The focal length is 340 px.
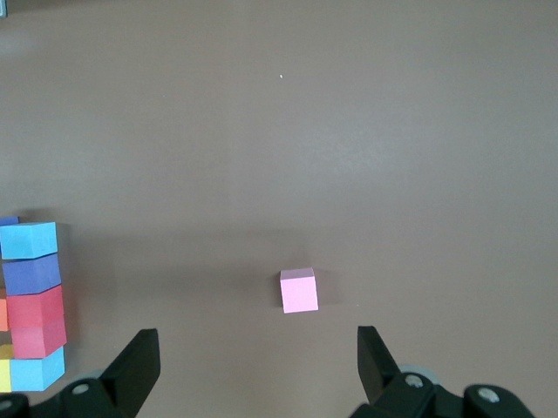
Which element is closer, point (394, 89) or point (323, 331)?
point (394, 89)

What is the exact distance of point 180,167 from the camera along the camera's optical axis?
2.072 feet

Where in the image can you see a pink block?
(298, 290)

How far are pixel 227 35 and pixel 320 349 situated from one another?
24.19 inches

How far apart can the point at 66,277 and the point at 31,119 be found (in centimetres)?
31.0

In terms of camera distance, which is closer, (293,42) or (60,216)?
(293,42)

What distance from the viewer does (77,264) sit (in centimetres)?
65.7

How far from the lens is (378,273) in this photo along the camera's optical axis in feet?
2.084

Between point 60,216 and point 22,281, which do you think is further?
point 60,216

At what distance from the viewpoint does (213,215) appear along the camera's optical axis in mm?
638

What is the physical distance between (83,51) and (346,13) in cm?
48.7

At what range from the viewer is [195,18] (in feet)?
1.989

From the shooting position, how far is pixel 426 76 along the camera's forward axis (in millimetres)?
599

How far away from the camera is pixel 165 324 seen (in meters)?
0.661

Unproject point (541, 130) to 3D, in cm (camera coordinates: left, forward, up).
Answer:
(-46.7, 59.9, 14.4)

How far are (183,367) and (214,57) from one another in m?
0.599

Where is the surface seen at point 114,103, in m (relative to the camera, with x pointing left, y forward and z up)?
(0.311, 0.626, 0.201)

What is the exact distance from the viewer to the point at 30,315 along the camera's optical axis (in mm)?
602
